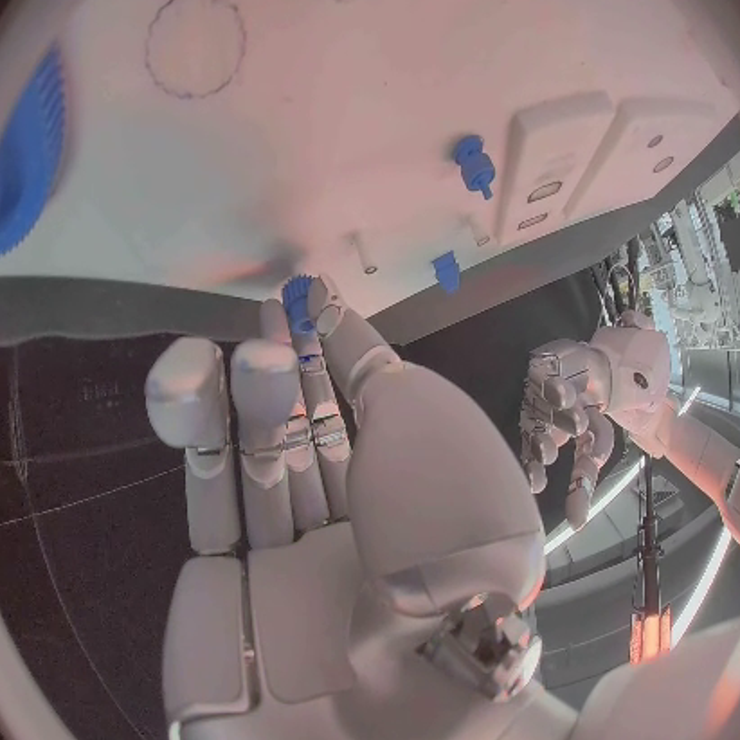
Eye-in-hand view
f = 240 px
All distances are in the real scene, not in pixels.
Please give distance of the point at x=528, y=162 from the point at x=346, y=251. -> They're about 0.109 metres apart.
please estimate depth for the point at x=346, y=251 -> I'd estimate 0.141 metres.
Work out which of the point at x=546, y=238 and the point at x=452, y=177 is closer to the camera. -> The point at x=452, y=177 is nearer the lens.
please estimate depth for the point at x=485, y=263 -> 0.245 metres, roughly.
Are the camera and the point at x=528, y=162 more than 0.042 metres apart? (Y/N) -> Y.
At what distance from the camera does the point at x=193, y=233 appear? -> The depth is 0.078 metres.
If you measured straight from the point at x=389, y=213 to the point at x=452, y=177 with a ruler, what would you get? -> That's roughly 0.036 metres.
